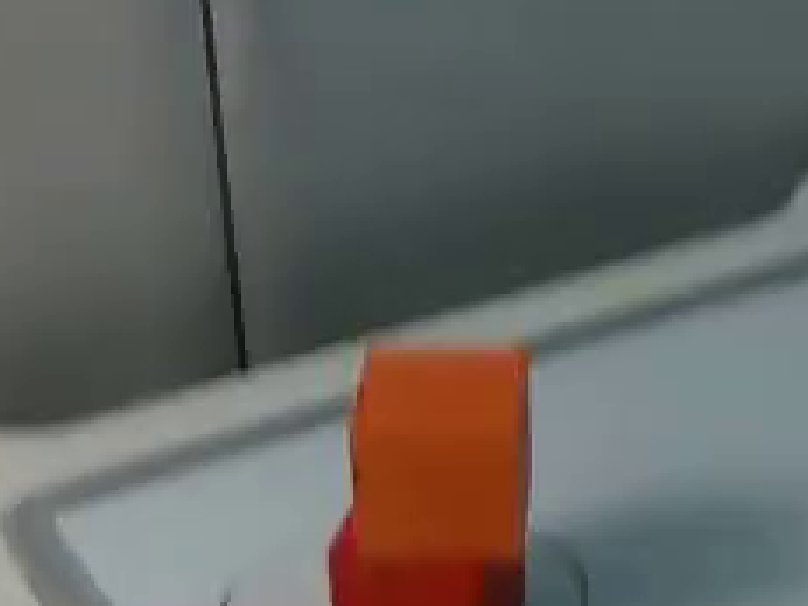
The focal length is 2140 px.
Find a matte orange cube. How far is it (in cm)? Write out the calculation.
Pixel: (442, 415)
Edge pixels: (437, 557), (443, 350)
Size in the image = √((443 − 437)² + (557 − 350)²) = 207 px
Actual size ≈ 6.2 cm
Distance from the camera = focal length × actual size / size in the image = 2140 × 6.2 / 207 = 64.1 cm
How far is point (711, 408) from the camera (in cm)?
79.9
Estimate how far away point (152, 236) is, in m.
0.885
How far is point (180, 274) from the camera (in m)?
0.901
